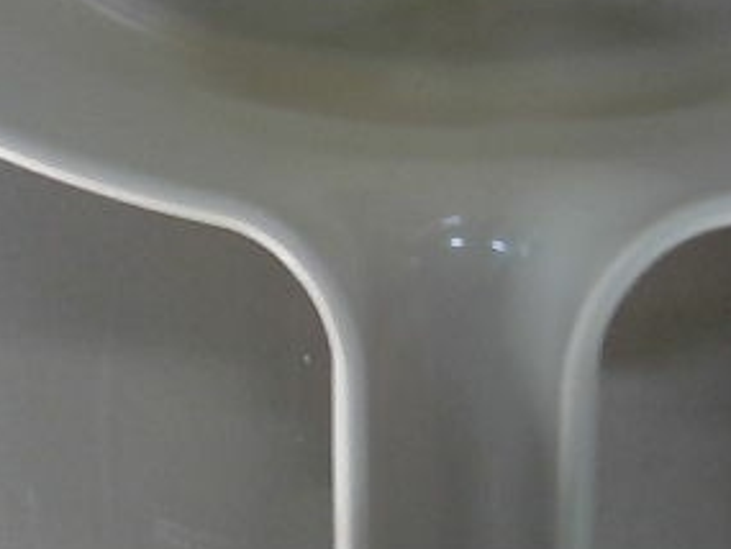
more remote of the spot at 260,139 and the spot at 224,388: the spot at 224,388
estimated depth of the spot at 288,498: 8.7 in
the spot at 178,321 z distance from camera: 8.5 in
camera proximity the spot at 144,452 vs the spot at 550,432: the spot at 550,432
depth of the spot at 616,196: 5.7 in
